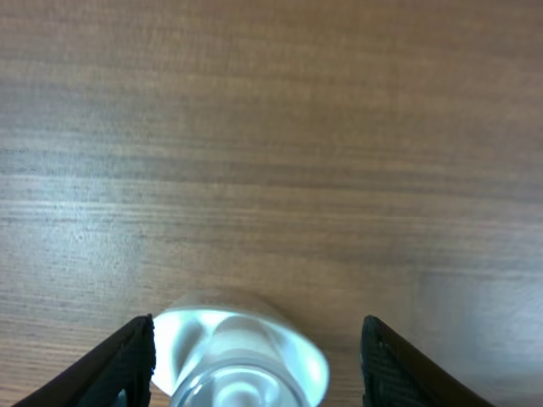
From the viewpoint of this photo, pixel (x=187, y=81) is 228 millimeters away.
The range from the camera to pixel (x=336, y=300) is 218 millimeters.
In this image, the depth of pixel (x=354, y=152) is roughly 232 millimeters.
Looking at pixel (x=322, y=239) and pixel (x=119, y=365), what sits nearer the lens is pixel (x=119, y=365).
The depth of pixel (x=498, y=106) is 247 millimeters.
The Euclidean distance from pixel (x=138, y=91) to pixel (x=187, y=81) measures 30 millimeters.
Pixel (x=138, y=91) appears at a camera distance of 224 millimeters.
